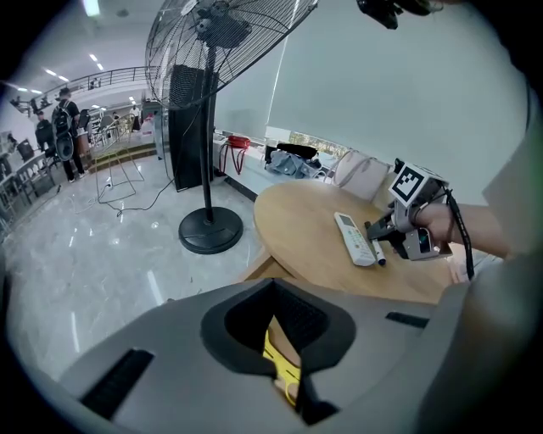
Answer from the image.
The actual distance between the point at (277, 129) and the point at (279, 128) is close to 5 in.
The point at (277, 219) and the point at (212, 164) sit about 48 in from each other.
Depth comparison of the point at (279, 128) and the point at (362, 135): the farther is the point at (279, 128).
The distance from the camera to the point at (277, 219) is 11 in.
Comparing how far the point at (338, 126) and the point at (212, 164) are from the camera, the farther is the point at (212, 164).
